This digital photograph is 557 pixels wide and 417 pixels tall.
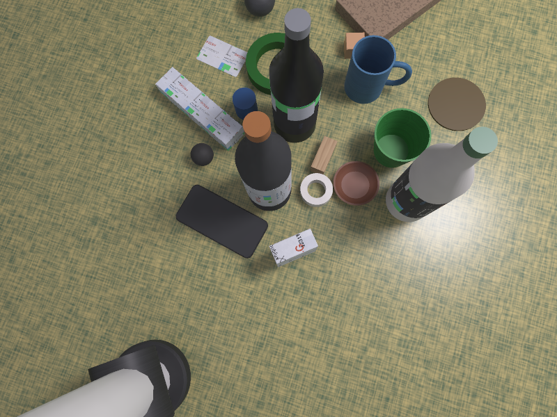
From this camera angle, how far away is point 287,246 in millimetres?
661

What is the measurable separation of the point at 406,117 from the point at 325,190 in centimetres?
17.9

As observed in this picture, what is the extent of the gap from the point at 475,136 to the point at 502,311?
387 millimetres

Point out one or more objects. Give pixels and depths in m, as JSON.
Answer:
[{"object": "box", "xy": [200, 108], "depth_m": 0.760}, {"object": "bowl", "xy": [356, 183], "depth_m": 0.758}, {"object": "coaster", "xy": [457, 104], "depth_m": 0.781}, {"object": "phone", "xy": [222, 221], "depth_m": 0.747}]

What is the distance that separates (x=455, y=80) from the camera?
2.593ft

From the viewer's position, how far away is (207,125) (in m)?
0.754

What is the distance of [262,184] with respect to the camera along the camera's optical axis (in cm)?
57.5

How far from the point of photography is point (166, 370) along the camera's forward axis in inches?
26.42

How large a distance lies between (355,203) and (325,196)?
0.171 ft

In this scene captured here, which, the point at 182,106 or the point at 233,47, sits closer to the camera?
the point at 182,106

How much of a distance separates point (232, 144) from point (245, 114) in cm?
5.7

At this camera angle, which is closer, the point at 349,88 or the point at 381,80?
the point at 381,80

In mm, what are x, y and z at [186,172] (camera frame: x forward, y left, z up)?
(775, 163, 65)

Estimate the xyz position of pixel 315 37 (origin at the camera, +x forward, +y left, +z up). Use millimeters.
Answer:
(819, -69, 323)

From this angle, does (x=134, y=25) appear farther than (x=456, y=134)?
Yes

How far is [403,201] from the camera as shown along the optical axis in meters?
0.663

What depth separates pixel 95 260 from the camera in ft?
2.456

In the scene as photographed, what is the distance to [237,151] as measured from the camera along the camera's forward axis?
0.572 meters
